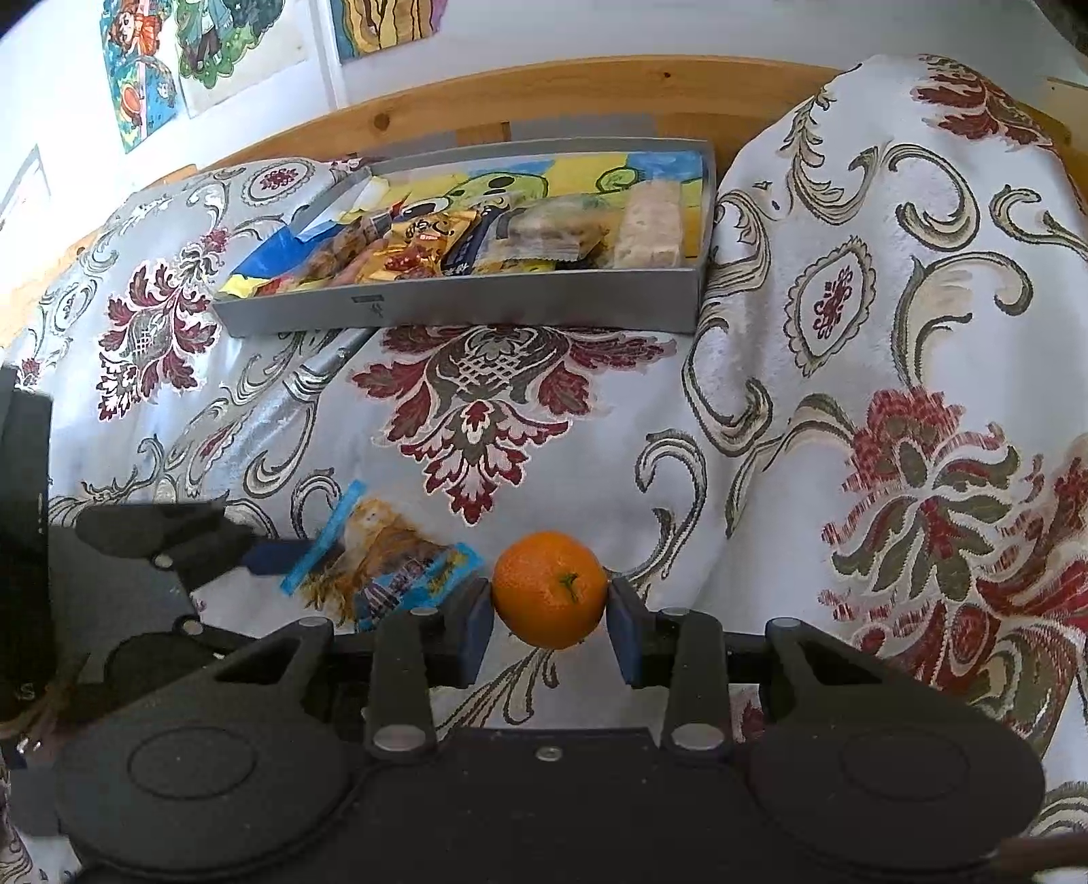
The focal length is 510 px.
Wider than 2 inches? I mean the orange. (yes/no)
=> no
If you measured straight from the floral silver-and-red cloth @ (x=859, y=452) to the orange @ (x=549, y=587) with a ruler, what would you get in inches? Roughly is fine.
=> ~4 inches
